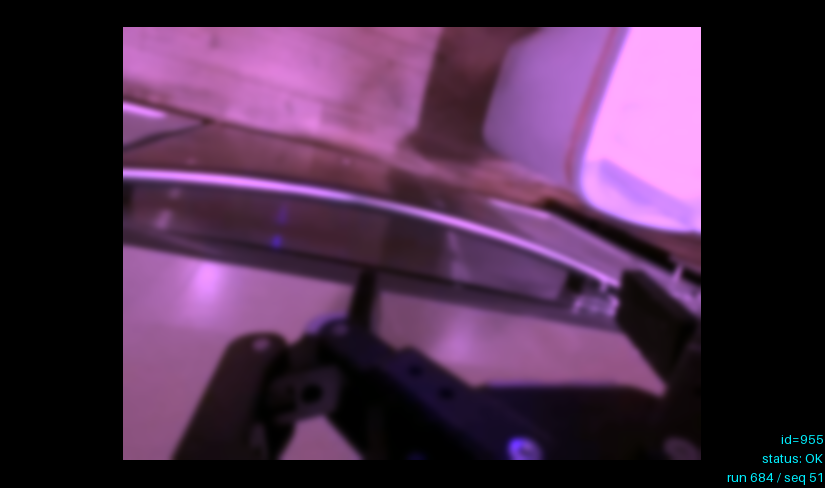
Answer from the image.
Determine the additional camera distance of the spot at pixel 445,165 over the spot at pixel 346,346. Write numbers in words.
one hundred twelve centimetres

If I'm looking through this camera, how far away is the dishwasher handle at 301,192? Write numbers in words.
thirty-seven centimetres

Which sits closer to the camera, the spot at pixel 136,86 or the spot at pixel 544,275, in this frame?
the spot at pixel 544,275

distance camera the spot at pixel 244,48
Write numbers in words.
one hundred five centimetres

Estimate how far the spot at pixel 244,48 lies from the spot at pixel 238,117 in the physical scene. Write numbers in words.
sixteen centimetres

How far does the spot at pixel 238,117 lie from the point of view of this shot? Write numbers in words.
one hundred nine centimetres

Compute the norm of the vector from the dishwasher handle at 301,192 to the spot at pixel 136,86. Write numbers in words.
ninety-three centimetres

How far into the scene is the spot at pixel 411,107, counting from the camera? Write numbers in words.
one hundred sixteen centimetres

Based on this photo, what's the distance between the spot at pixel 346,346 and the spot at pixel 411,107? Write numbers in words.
one hundred twelve centimetres

